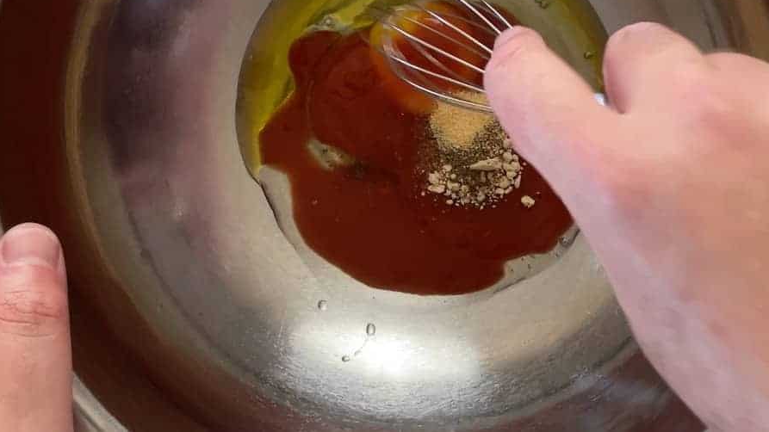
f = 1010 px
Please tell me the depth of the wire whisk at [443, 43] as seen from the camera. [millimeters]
293 mm
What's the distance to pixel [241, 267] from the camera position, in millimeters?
284 mm
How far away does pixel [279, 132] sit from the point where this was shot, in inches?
11.7 in
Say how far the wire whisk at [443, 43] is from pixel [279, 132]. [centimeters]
5.5 cm
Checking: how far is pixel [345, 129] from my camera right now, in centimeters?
29.1 cm
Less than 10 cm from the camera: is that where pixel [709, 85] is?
no
